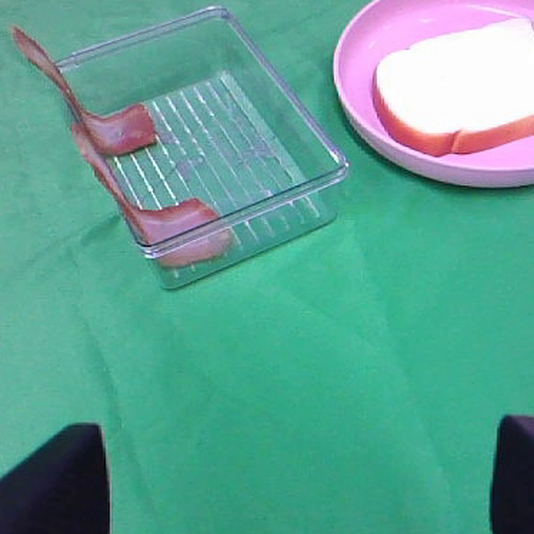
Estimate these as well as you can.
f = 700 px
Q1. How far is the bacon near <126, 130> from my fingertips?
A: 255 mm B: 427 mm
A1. B

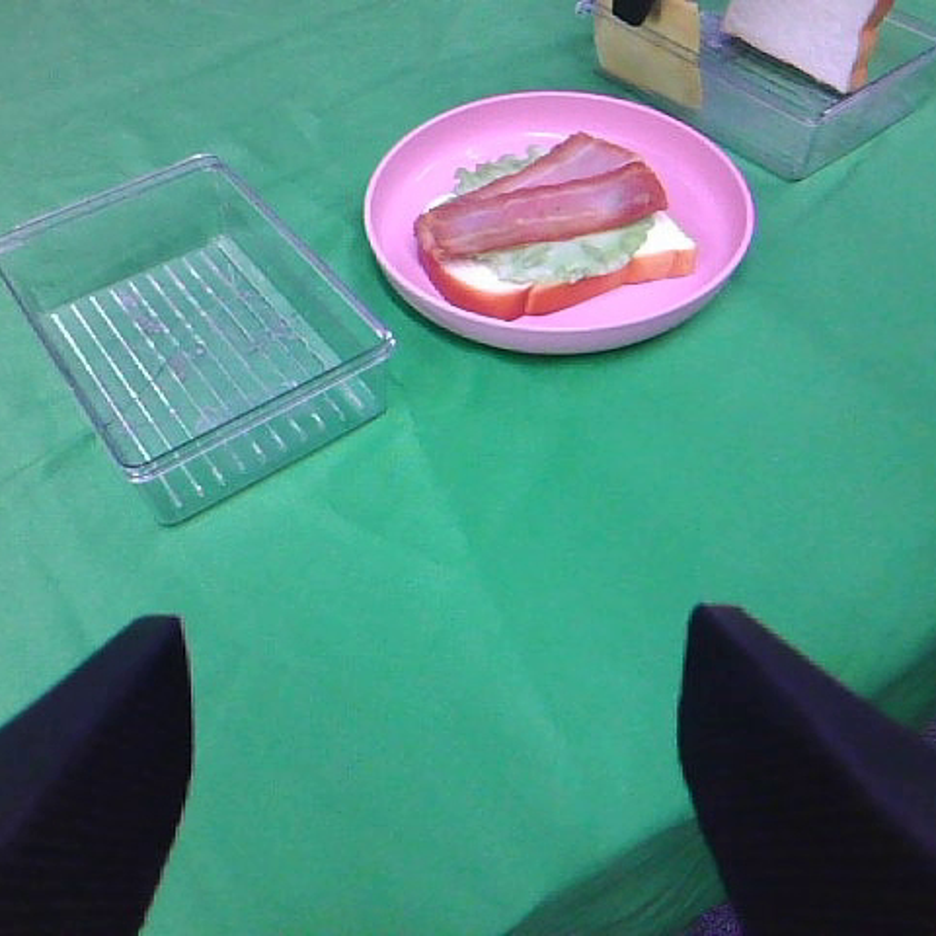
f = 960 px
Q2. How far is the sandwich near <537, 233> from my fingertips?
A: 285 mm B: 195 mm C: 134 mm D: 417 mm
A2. D

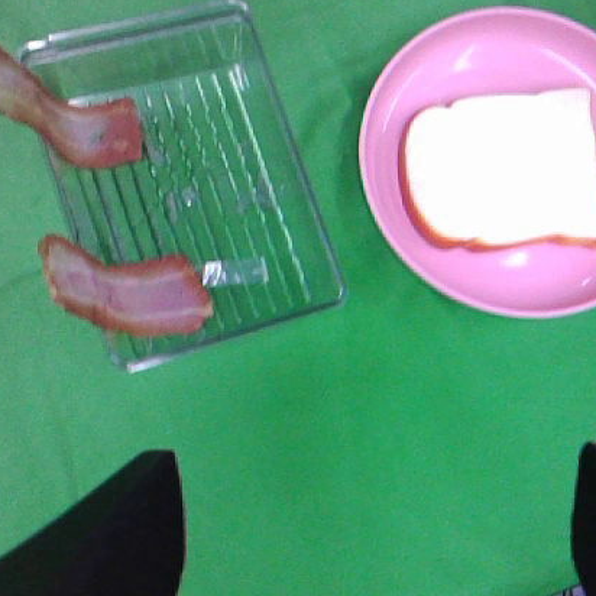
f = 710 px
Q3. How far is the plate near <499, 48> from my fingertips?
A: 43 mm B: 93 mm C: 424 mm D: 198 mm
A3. C

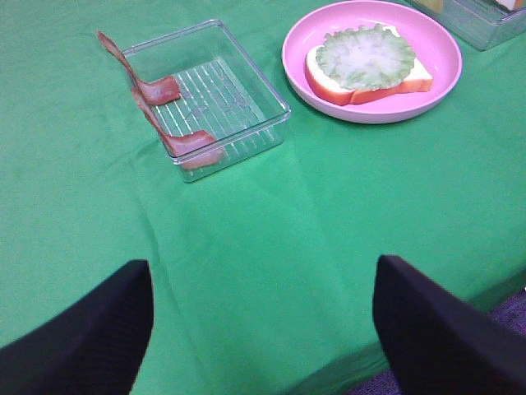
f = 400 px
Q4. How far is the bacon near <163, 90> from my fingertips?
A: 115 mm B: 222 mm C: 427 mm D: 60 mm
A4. C

